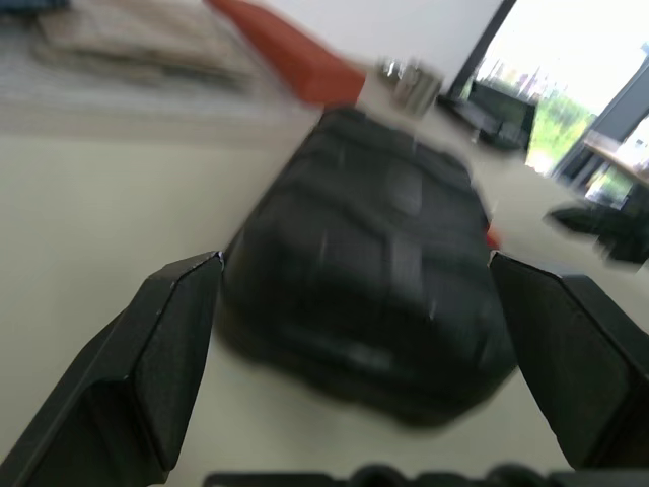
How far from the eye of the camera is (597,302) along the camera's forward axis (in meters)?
0.071

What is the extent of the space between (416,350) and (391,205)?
0.289 ft

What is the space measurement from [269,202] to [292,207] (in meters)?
0.014

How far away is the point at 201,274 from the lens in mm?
87

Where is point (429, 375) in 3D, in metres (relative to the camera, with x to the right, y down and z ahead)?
(0.046, 0.057, 0.175)

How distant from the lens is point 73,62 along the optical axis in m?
0.317

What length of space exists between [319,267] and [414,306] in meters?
0.043

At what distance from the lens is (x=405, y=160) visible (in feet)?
0.968

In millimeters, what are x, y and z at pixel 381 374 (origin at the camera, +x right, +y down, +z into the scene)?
(25, 57, 177)

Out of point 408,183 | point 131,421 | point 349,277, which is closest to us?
point 131,421

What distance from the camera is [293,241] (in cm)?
17.0

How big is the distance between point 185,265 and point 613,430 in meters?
0.083

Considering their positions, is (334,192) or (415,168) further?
(415,168)

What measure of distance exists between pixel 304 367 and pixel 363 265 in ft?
0.174

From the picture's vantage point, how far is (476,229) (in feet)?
0.824

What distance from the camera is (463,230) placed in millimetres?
240

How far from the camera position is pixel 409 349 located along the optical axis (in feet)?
0.559

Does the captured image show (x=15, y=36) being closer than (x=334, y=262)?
No

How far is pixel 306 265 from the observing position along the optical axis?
0.165 meters

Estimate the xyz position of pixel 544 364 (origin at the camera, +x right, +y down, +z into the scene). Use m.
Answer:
(0.044, 0.024, 0.079)

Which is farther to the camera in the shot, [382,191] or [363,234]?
[382,191]

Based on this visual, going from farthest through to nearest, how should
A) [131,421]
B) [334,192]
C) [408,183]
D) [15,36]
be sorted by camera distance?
[15,36] → [408,183] → [334,192] → [131,421]
